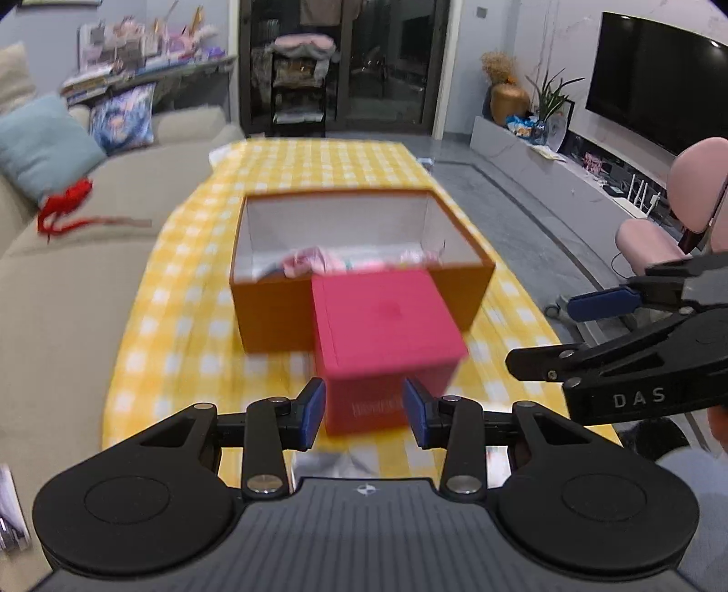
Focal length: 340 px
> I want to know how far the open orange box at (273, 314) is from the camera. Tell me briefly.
The open orange box at (273, 314) sits 34.1 cm from the camera.
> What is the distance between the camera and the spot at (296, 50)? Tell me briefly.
Seen from the camera, the spot at (296, 50) lies at a depth of 180.3 cm.
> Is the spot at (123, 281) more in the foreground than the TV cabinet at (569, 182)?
Yes.
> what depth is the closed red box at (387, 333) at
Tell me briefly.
In this image, the depth of the closed red box at (387, 333) is roughly 27.4 cm.
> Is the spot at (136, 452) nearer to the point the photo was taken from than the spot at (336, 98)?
Yes.
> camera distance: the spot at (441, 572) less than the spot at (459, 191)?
Yes.
